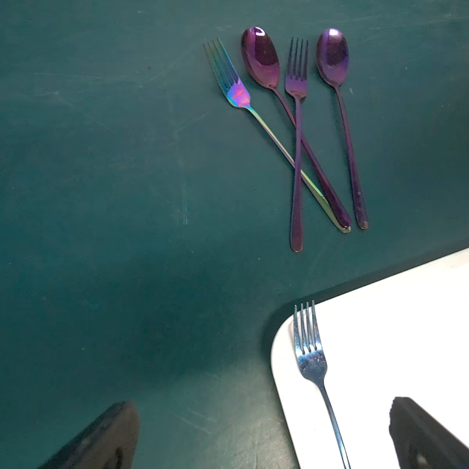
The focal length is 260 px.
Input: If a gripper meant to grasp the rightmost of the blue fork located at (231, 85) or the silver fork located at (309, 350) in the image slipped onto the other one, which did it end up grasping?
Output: the blue fork
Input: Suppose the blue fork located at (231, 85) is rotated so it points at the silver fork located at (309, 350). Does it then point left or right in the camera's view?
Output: right
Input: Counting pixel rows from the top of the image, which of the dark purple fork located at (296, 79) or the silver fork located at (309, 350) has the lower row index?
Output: the dark purple fork
